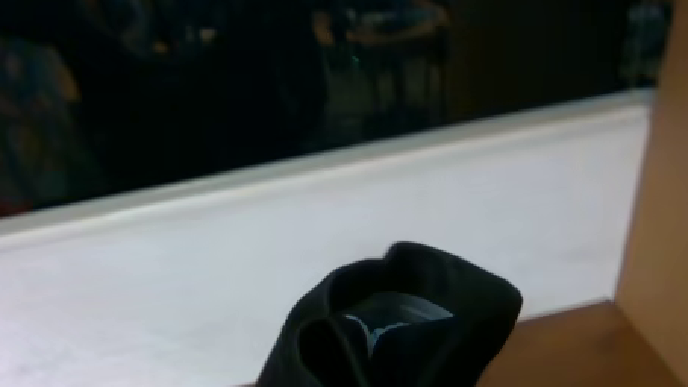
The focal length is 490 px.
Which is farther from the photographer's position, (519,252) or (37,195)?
(519,252)

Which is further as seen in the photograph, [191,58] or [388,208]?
[388,208]

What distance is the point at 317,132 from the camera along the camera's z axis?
0.71 m

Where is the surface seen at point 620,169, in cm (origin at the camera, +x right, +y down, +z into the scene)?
(43.1, -3.8, 74.3)

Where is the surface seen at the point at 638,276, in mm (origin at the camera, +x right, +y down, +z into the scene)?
(489, 138, 785)

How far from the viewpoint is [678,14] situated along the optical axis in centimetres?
61.0

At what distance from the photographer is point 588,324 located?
0.83m

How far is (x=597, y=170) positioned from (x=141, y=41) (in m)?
0.67

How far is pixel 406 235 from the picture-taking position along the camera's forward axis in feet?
2.45

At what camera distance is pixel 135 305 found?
732 millimetres

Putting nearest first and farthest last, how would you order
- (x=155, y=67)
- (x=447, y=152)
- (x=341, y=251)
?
(x=155, y=67) < (x=447, y=152) < (x=341, y=251)

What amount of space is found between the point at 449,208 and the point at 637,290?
1.204ft

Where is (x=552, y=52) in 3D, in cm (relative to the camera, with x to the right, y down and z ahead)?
(30.5, -20.6, 70.3)

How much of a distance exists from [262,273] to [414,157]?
283mm

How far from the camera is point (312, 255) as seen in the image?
2.416ft

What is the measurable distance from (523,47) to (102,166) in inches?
24.12

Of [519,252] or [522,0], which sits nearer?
[522,0]

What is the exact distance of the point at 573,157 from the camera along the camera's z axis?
2.362ft

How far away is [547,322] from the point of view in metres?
0.85

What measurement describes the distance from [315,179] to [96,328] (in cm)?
40.0

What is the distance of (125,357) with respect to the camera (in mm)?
777

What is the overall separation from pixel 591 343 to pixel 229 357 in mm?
602

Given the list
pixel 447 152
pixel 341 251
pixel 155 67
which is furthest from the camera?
pixel 341 251
